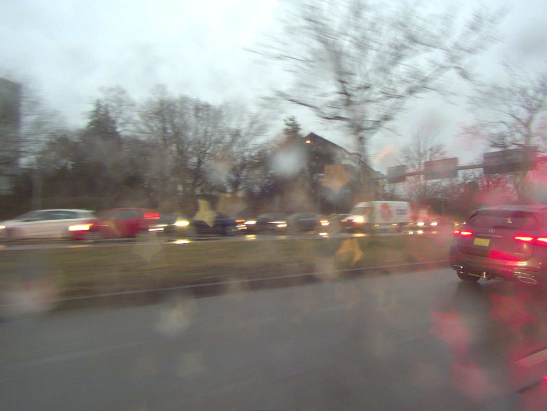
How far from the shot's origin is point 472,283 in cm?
565

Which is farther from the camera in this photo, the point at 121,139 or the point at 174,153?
the point at 174,153

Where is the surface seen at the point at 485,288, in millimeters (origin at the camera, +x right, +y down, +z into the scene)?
(3370, 1269, 5439)

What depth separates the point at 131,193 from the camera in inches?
1252

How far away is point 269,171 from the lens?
40.3 meters

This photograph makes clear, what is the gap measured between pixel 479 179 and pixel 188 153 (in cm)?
3459

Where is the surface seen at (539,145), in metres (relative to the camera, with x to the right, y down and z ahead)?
(16.26, -3.51, 21.03)

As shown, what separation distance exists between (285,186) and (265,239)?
3509cm

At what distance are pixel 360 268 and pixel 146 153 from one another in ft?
92.0

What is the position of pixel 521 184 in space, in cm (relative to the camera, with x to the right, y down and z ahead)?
(1477, -119, 2045)

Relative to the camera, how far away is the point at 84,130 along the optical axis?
31.5m

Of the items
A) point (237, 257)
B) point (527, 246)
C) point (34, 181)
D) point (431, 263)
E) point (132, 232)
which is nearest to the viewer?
point (527, 246)

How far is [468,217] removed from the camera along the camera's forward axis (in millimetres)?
5863

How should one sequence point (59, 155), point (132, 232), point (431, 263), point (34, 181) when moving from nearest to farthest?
point (431, 263)
point (132, 232)
point (34, 181)
point (59, 155)

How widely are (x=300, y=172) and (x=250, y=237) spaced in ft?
86.5

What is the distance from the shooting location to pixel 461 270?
19.2 feet

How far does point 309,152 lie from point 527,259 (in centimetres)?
3829

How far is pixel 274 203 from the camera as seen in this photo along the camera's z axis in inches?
1706

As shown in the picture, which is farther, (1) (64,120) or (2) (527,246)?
(1) (64,120)

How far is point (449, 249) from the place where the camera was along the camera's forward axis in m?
6.00

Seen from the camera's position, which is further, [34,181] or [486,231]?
[34,181]

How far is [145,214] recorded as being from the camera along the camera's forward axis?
16.1 m

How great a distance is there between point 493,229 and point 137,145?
112 ft
